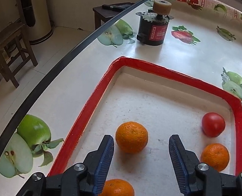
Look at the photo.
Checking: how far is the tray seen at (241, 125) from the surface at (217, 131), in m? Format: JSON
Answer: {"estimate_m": 0.050}
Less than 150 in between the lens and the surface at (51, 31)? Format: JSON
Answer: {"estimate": true}
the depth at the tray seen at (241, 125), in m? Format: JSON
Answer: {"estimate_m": 0.158}
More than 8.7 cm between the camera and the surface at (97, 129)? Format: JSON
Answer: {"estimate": true}
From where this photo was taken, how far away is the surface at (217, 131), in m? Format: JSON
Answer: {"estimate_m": 0.155}
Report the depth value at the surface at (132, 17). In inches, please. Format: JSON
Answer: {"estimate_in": 12.3}
